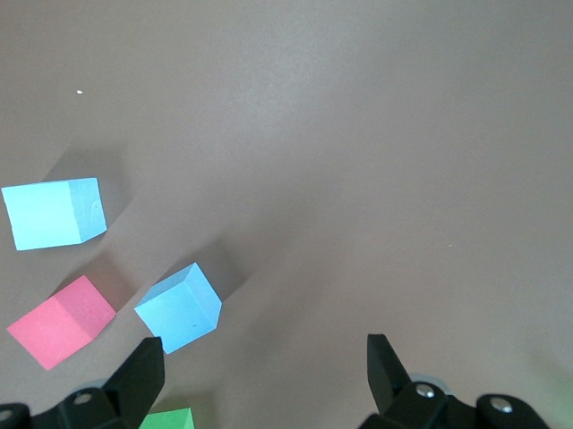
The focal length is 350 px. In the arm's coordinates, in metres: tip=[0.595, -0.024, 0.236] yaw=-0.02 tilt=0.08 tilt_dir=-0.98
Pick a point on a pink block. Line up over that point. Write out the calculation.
Pink block: pixel (66, 322)
Spot straight below the gripper: (267, 229)
Error right in the image ≈ -0.202 m
Error up in the image ≈ -0.075 m
Image right, in the arm's axes = (cos(yaw), sin(yaw)) = (cos(-0.02), sin(-0.02)) = (1.000, -0.020)
Image up, in the arm's axes = (-sin(yaw), cos(yaw)) = (0.020, 1.000)
Move = error right · image right + error up · image up = -0.202 · (1.000, -0.020) + (-0.075) · (0.020, 1.000) = (-0.204, -0.071) m
Target = tip + move = (0.595, -0.024) + (-0.204, -0.071) = (0.391, -0.095) m
Length of the move = √((-0.204)² + (-0.071)²) = 0.216 m
Lined up before moving (within 0.02 m)? 0.216 ≥ 0.02, so no
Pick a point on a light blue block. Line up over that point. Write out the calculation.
Light blue block: pixel (50, 214)
Spot straight below the gripper: (267, 229)
Error right in the image ≈ -0.202 m
Error up in the image ≈ 0.035 m
Image right, in the arm's axes = (cos(yaw), sin(yaw)) = (cos(-0.02), sin(-0.02)) = (1.000, -0.020)
Image up, in the arm's axes = (-sin(yaw), cos(yaw)) = (0.020, 1.000)
Move = error right · image right + error up · image up = -0.202 · (1.000, -0.020) + 0.035 · (0.020, 1.000) = (-0.201, 0.039) m
Target = tip + move = (0.595, -0.024) + (-0.201, 0.039) = (0.394, 0.015) m
Length of the move = √((-0.201)² + 0.039²) = 0.205 m
Lined up before moving (within 0.02 m)? 0.205 ≥ 0.02, so no
